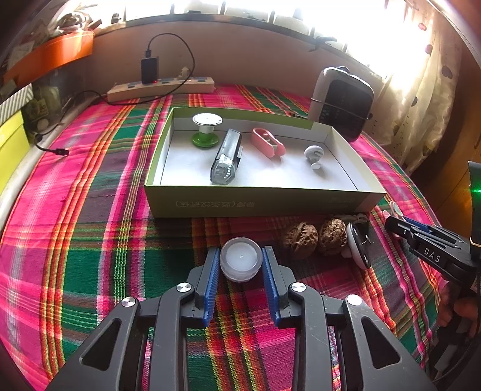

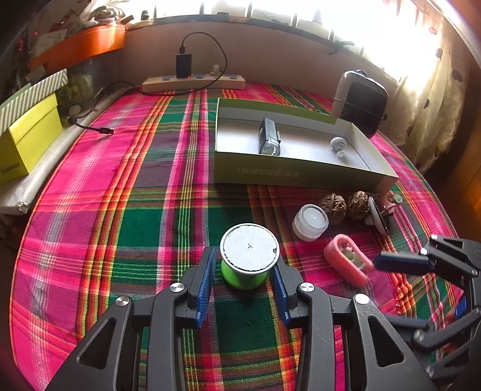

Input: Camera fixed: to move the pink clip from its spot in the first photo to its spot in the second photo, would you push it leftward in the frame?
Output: no
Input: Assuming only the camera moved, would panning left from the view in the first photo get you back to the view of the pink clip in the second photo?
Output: yes
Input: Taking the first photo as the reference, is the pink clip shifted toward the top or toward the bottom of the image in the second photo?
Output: toward the bottom
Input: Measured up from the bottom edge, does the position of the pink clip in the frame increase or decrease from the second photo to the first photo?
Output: increase
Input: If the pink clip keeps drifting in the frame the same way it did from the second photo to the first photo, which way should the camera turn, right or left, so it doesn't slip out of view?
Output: left
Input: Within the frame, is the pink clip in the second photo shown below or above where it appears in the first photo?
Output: below
